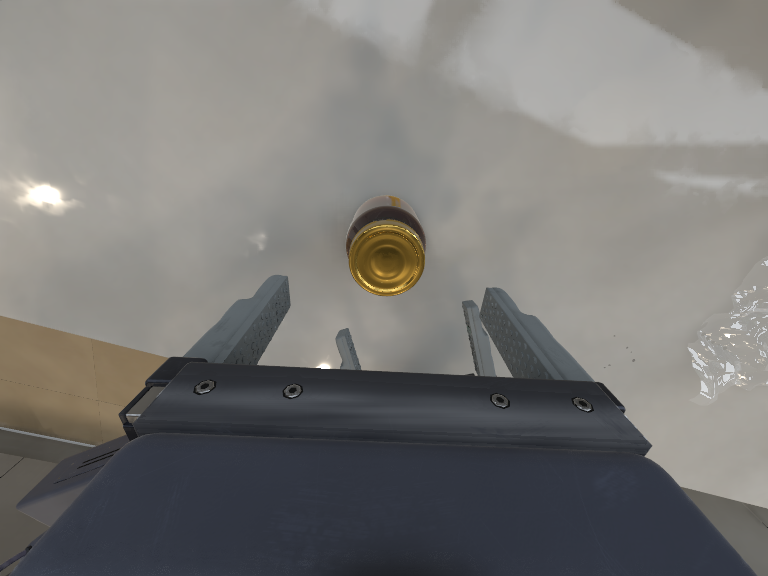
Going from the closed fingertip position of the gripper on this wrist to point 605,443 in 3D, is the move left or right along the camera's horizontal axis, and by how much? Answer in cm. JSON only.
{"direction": "right", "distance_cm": 4.6}

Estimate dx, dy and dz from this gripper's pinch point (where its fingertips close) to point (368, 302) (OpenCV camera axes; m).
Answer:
(-0.020, 0.012, 0.176)

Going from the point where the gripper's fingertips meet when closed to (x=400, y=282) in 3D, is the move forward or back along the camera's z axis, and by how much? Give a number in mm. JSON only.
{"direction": "forward", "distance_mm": 56}

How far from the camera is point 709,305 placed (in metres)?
0.346

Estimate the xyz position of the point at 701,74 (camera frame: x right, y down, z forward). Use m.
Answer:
(0.272, -0.183, 0.243)

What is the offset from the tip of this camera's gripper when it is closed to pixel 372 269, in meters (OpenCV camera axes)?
(-0.010, -0.019, 0.051)

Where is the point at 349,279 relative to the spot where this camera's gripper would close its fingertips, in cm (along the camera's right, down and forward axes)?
(-4.1, -1.5, 16.3)

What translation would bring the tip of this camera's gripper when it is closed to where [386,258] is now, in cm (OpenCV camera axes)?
(0.0, -2.7, 4.7)

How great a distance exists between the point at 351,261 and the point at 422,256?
0.173ft

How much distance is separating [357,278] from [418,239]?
5.4 centimetres

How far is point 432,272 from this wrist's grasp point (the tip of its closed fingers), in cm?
17.0

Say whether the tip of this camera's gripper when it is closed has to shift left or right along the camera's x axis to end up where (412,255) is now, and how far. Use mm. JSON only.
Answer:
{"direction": "right", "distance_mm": 19}

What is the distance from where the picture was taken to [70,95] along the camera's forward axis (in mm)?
246

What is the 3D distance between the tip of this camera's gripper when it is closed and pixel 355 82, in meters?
0.200

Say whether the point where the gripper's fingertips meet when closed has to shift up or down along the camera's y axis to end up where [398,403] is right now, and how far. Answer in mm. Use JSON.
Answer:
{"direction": "down", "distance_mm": 22}

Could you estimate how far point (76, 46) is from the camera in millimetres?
232

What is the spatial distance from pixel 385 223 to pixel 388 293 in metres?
0.055

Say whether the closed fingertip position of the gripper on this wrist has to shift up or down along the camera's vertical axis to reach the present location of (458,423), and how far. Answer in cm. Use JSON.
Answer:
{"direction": "down", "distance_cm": 2.5}

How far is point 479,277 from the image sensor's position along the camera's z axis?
1.072 ft

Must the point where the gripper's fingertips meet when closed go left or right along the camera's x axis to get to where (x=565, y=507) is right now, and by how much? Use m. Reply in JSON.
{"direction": "right", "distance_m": 0.029}
